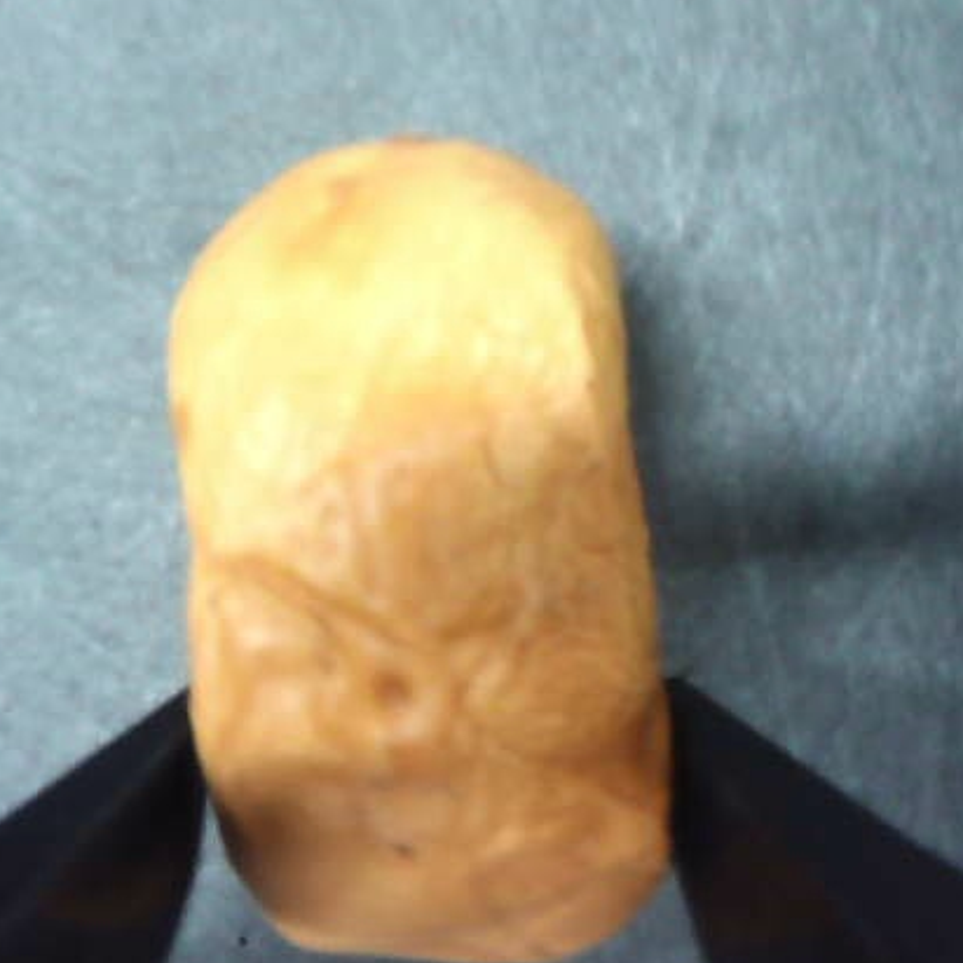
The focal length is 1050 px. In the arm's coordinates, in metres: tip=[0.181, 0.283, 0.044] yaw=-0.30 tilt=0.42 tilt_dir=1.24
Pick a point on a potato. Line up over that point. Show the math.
Potato: pixel (413, 542)
Where the gripper would land: (439, 718)
Error right in the image ≈ -0.004 m
Error up in the image ≈ 0.021 m
Image right, in the arm's axes = (cos(yaw), sin(yaw)) = (cos(-0.30), sin(-0.30)) = (0.955, -0.296)
Image up, in the arm's axes = (-sin(yaw), cos(yaw)) = (0.296, 0.955)
Move = error right × image right + error up × image up = -0.004 × (0.955, -0.296) + 0.021 × (0.296, 0.955) = (0.002, 0.021) m
Target = tip + move = (0.181, 0.283) + (0.002, 0.021) = (0.183, 0.304) m
Length of the move = √(0.002² + 0.021²) = 0.021 m
Lined up to begin with (within 0.02 m)? 0.021 ≥ 0.02, so no
